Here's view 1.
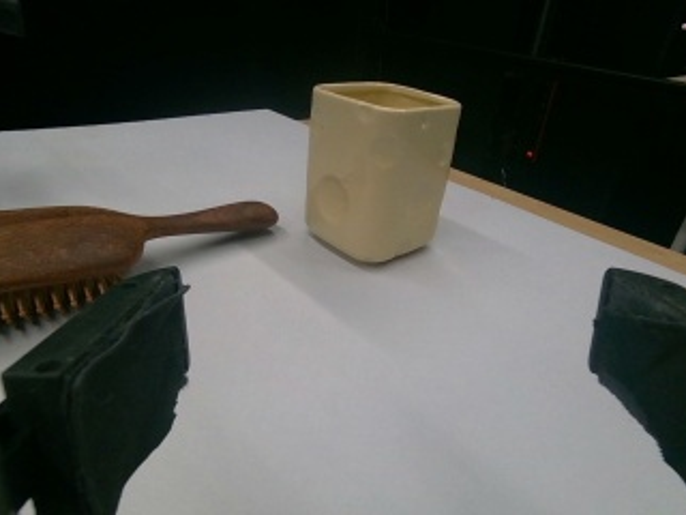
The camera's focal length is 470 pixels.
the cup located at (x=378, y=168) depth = 28.7 cm
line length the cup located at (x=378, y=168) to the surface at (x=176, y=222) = 13.3 cm
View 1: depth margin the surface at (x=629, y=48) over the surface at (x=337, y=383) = 116.2 cm
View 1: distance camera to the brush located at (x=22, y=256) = 23.0 cm
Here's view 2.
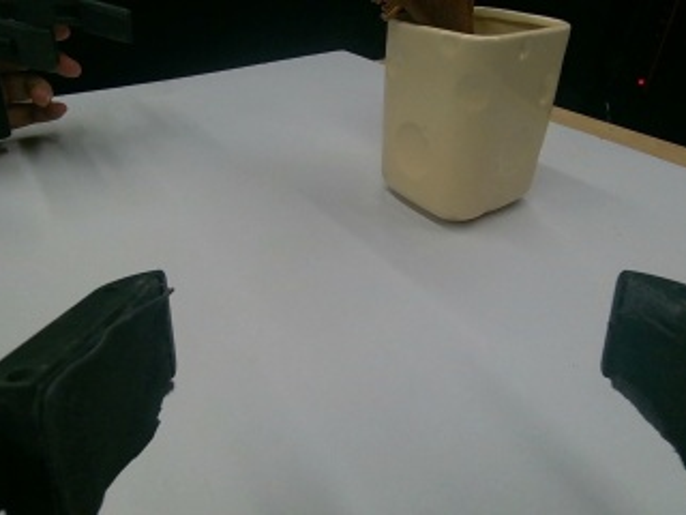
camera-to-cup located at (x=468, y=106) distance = 24.2 cm
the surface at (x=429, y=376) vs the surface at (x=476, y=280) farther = the surface at (x=476, y=280)
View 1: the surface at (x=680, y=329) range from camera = 7.0 cm
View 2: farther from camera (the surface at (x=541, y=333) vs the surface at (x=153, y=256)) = the surface at (x=153, y=256)
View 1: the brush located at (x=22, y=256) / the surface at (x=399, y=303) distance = 20.5 cm
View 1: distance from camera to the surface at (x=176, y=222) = 30.1 cm
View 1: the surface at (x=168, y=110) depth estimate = 81.9 cm
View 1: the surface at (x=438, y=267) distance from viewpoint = 33.7 cm
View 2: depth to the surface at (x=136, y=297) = 7.8 cm
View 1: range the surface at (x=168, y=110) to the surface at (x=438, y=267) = 66.6 cm
